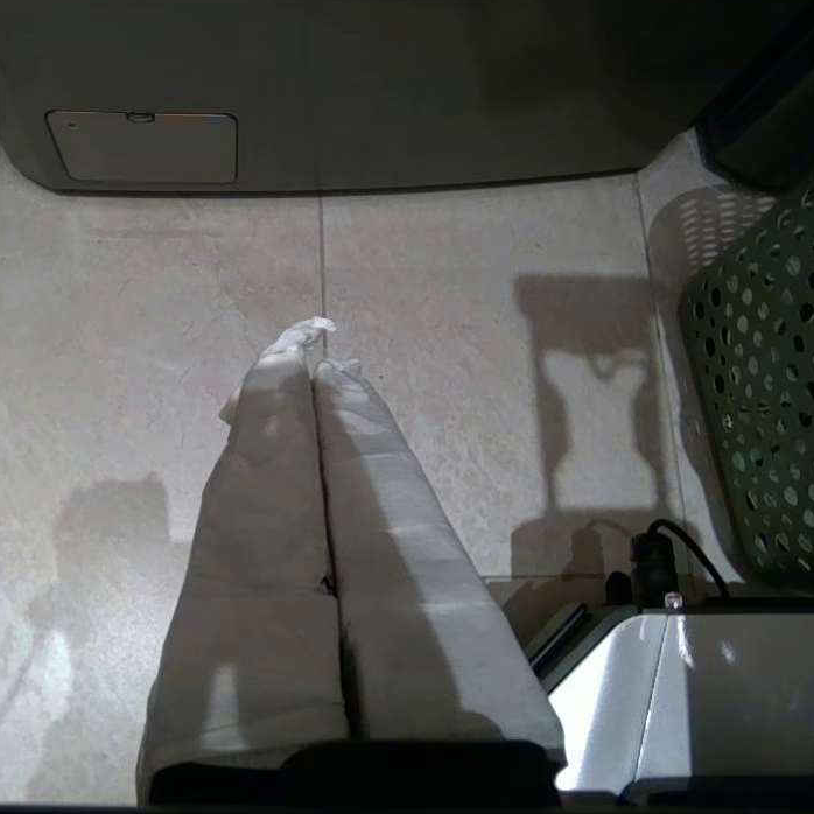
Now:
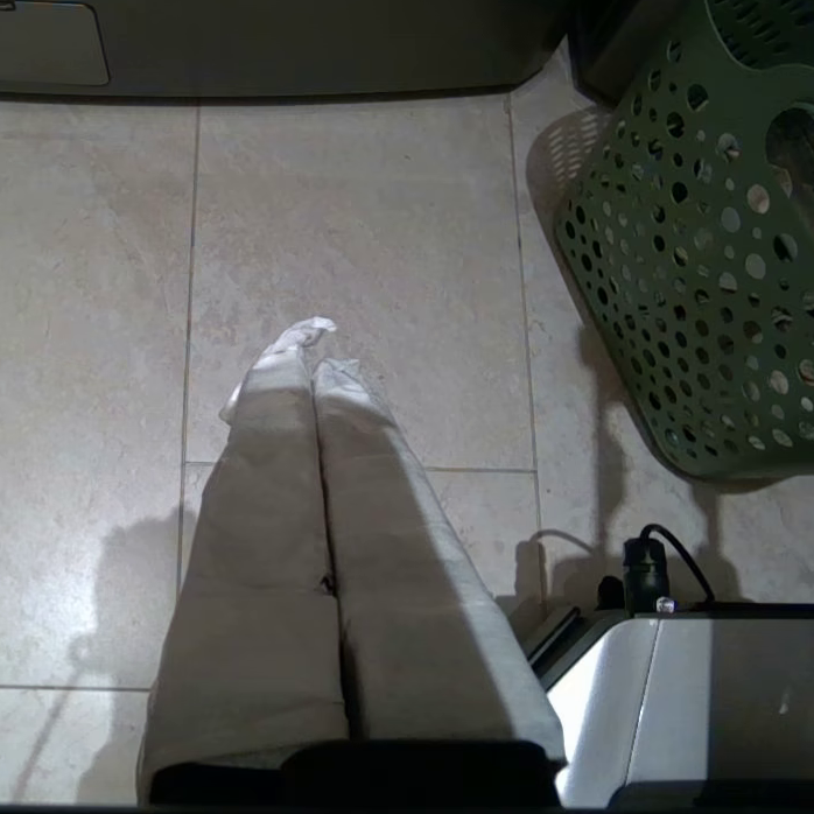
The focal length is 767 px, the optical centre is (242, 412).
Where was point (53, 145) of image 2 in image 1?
[172, 242]
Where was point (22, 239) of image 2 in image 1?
[148, 344]
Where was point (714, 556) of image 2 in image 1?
out of view
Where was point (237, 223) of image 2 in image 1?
[367, 320]
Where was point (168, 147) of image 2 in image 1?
[291, 241]
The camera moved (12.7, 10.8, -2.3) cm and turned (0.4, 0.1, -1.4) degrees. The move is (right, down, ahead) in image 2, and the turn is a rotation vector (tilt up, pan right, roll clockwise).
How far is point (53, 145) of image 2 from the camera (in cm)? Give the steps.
Match in image 1: (172, 242)
Lens distortion: small
With the camera's turn undone = (172, 242) rotated by (-0.4, -0.1, 1.4) degrees = (175, 246)
Disparity in x = 175 - 53 = 122 px
Pixels from centre = 175 - 242 = -67 px
Depth = (focal length × move right - pixels from centre × move ahead) / disparity = (767 × 12.7 - (-67) × (-2.3)) / 122 = (9740.9 - 154.1) / 122 = 9586.8 / 122 = 78.6 cm
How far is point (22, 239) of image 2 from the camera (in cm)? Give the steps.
Match in image 1: (148, 344)
Lens distortion: small
With the camera's turn undone = (148, 344) rotated by (-0.4, -0.1, 1.4) degrees = (148, 347)
Disparity in x = 148 - 22 = 126 px
Pixels from centre = 148 - 242 = -94 px
Depth = (focal length × move right - pixels from centre × move ahead) / disparity = (767 × 12.7 - (-94) × (-2.3)) / 126 = (9740.9 - 216.2) / 126 = 9524.7 / 126 = 75.6 cm
